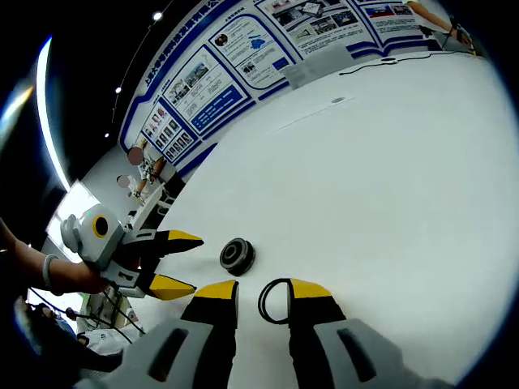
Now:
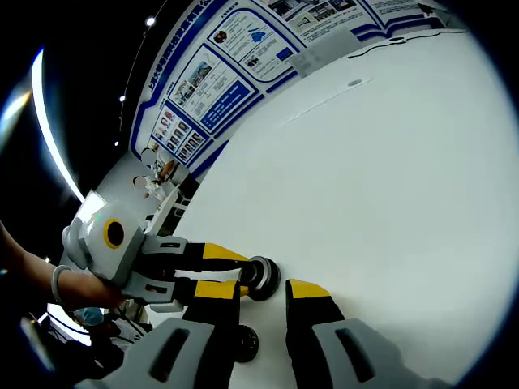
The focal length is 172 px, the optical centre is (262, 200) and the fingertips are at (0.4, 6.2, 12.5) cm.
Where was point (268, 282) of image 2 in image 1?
[243, 260]
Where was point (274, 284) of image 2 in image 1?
[248, 262]
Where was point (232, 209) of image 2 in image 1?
[217, 206]
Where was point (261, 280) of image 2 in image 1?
[238, 258]
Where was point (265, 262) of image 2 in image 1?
[244, 243]
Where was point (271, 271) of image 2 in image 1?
[247, 251]
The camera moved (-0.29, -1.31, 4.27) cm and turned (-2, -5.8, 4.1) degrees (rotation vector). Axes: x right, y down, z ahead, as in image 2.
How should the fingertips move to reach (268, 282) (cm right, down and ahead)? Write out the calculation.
Same point in image 1: (243, 260)
Lens distortion: too large to triangulate
Estimated depth ≈ 14.0 cm
Right of the camera ≈ 0.5 cm
Down from the camera ≈ 7.3 cm
Offset = (right, down, depth) - fingertips = (0.5, 7.3, 14.0) - (0.4, 6.2, 12.5) = (0.1, 1.1, 1.5) cm
Between the fingers? maybe
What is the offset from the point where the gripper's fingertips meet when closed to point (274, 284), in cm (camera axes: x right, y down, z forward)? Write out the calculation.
Same point in image 1: (248, 262)
Lens distortion: too large to triangulate
Estimated depth ≈ 14.3 cm
Right of the camera ≈ 1.1 cm
Down from the camera ≈ 7.6 cm
Offset = (right, down, depth) - fingertips = (1.1, 7.6, 14.3) - (0.4, 6.2, 12.5) = (0.7, 1.4, 1.8) cm
Between the fingers? no
